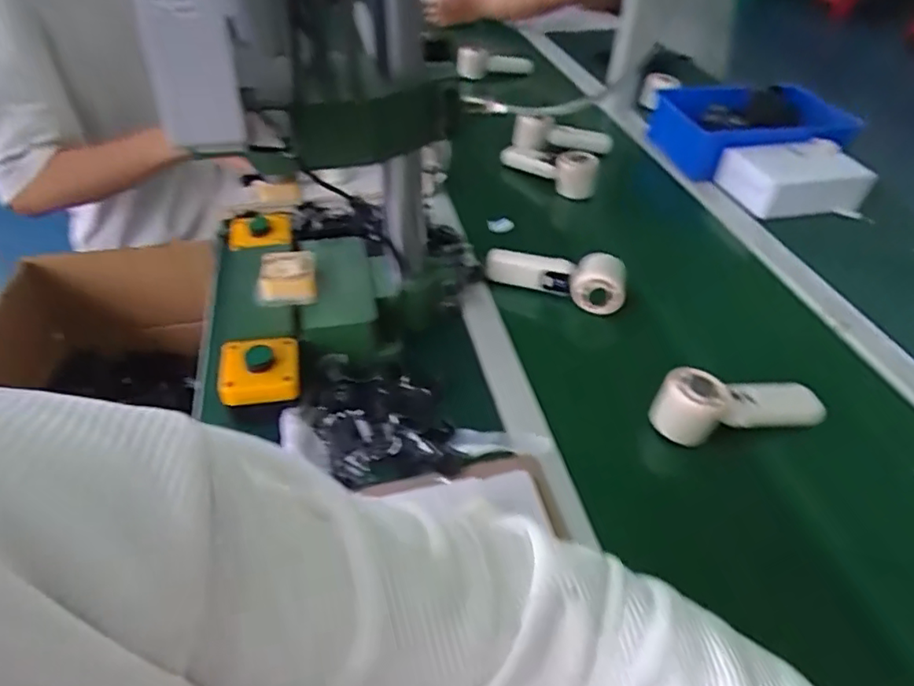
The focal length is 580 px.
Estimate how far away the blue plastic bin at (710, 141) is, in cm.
104.2
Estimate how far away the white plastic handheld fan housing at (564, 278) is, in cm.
72.6
